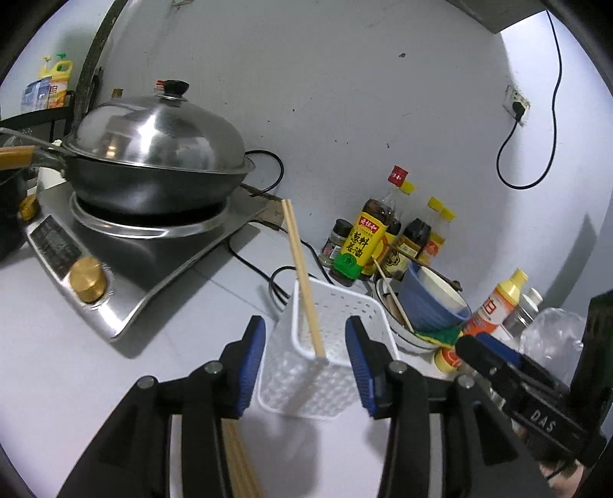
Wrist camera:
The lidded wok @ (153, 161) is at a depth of 7.6 inches.
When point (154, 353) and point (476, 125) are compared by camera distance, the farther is point (476, 125).
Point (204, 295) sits 12.3 inches from the camera.
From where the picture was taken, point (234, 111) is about 18.6 inches away.
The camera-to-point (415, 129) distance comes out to 16.9 inches.
